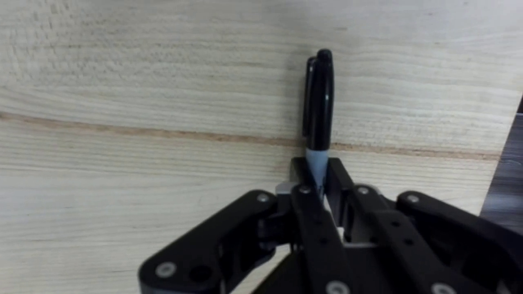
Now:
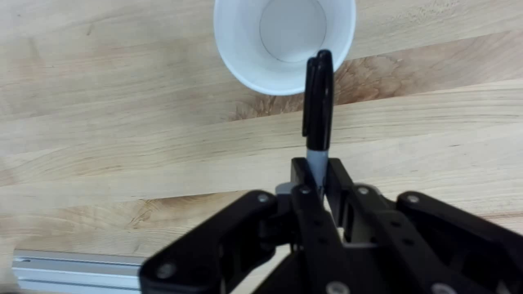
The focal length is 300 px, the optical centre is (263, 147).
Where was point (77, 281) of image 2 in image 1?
out of view
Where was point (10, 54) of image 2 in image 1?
out of view
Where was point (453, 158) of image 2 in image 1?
[410, 18]
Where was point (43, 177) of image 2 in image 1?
out of view
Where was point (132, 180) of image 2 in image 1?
out of view
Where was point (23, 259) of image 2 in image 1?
out of view
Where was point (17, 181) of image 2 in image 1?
out of view
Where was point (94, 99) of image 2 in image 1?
out of view
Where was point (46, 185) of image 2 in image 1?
out of view
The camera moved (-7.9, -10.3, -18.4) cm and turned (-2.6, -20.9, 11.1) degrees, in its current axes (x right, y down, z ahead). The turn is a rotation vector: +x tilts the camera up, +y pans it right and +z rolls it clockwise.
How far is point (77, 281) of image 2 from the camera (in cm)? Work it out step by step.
Same point in image 1: out of view, so can't triangulate
Depth by eye ≈ 40.7 cm
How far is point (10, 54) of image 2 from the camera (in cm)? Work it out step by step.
Same point in image 1: out of view, so can't triangulate
Depth by eye ≈ 34.0 cm
